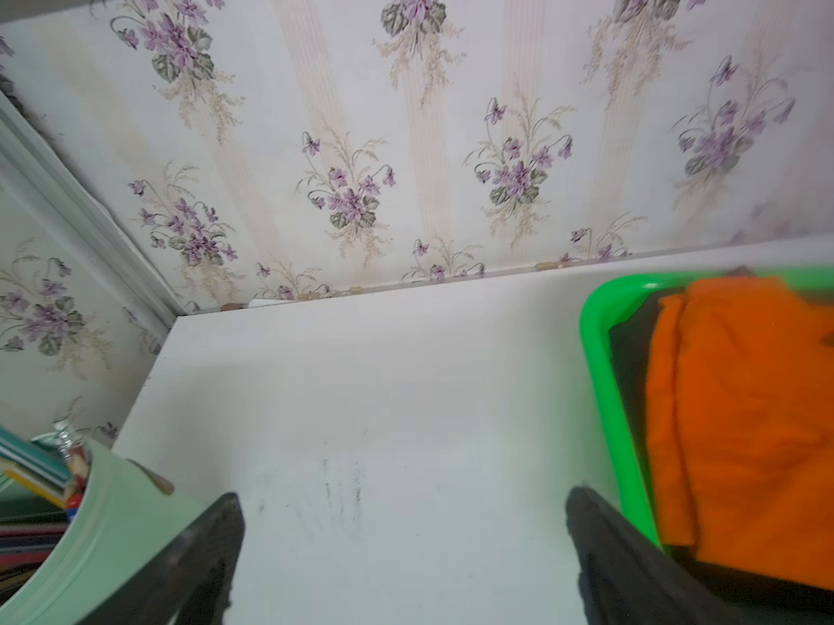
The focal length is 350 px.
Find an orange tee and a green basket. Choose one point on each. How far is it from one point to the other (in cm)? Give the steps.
Orange tee: at (783, 383), depth ≈ 27.3 cm
Green basket: at (612, 303), depth ≈ 31.7 cm
Offset across the image ≈ 12.3 cm
Depth offset = 31.7 - 27.3 = 4.4 cm
Total distance = √(offset across the image² + depth offset²) = √(12.3² + 4.4²) = 13.1 cm
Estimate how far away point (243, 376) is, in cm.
44.6
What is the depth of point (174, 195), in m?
0.443
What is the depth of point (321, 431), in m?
0.382
